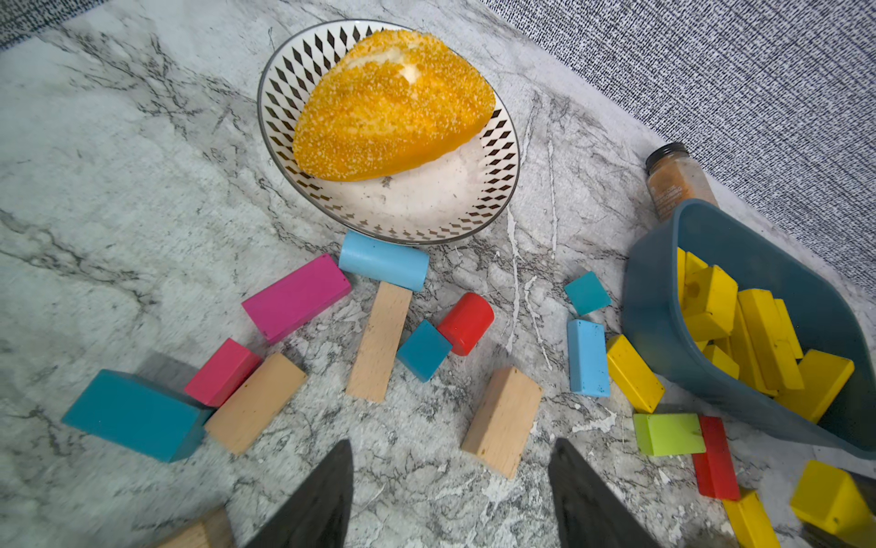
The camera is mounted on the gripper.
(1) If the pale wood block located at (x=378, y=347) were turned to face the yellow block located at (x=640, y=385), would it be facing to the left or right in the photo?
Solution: Right.
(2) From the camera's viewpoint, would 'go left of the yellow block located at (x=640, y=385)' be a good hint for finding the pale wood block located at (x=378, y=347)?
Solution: Yes.
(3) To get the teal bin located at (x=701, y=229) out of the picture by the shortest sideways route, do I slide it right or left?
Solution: Right.
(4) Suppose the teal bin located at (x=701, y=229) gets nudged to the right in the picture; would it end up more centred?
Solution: No.
